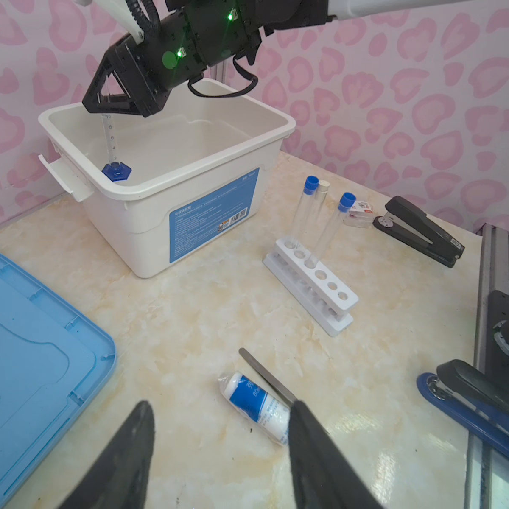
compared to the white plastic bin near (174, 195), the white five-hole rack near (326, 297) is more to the right in this shot.
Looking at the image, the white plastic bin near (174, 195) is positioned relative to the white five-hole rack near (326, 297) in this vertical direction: up.
